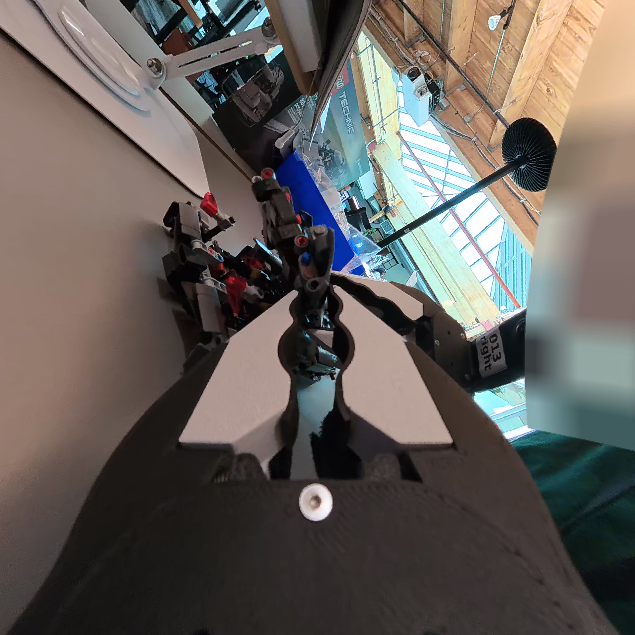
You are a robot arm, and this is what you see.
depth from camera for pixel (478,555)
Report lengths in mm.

43 millimetres.

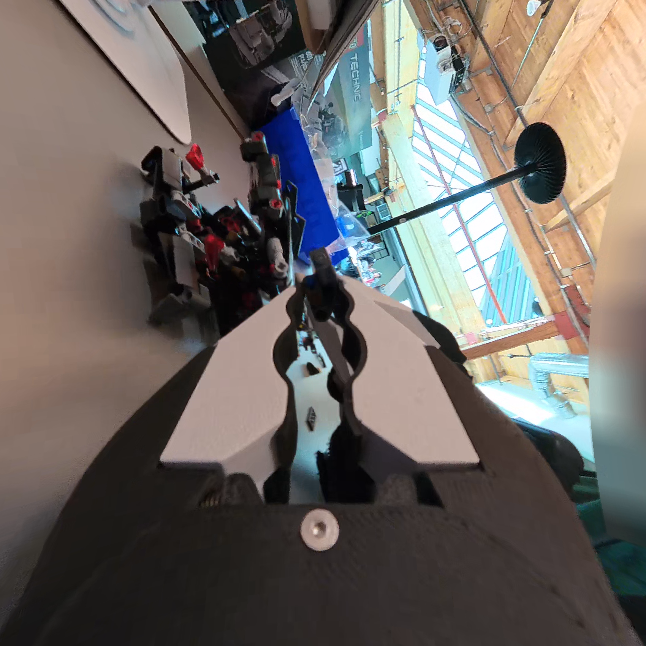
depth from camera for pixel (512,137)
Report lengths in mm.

3965 millimetres.

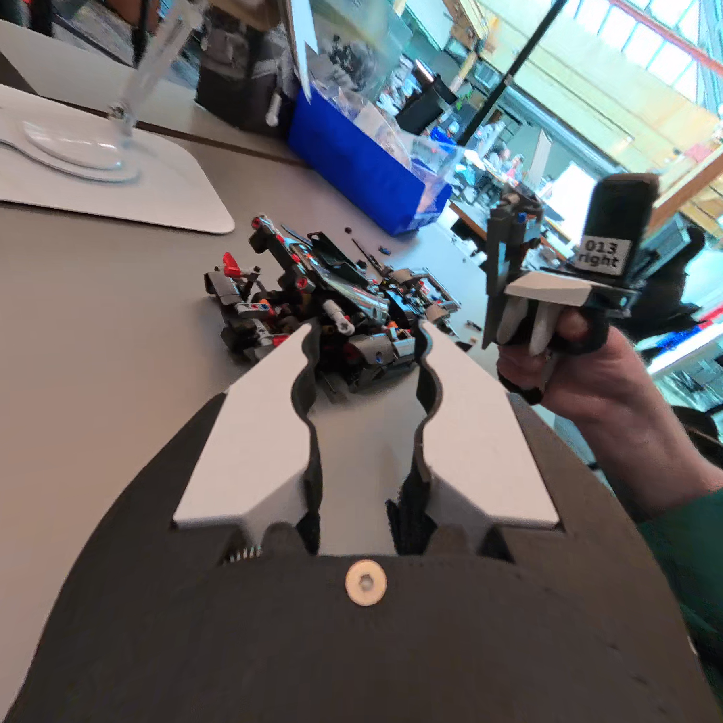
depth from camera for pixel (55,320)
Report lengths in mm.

185 millimetres.

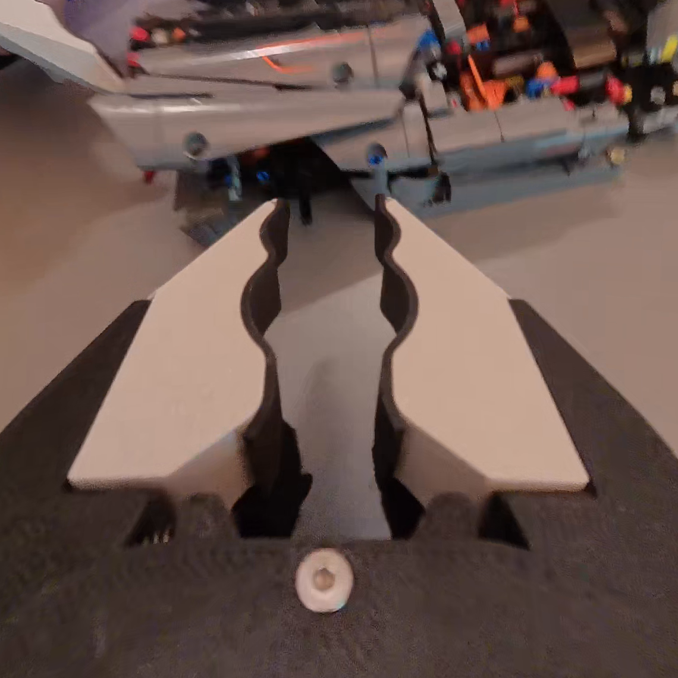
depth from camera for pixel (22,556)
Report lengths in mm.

60 millimetres.

